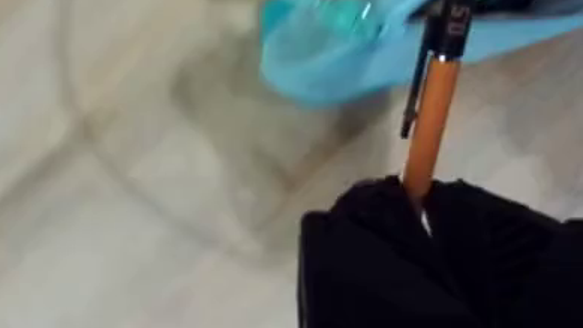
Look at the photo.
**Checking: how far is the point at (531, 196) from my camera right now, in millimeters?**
I'd say 423 mm.

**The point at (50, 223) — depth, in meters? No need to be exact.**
Maybe 0.40 m.

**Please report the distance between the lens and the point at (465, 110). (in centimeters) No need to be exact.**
Its depth is about 40 cm.

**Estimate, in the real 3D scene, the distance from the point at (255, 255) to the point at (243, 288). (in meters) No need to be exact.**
0.03 m or so.

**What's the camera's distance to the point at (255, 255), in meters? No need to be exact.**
Depth: 0.41 m.

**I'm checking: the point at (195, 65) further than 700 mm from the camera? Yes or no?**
no

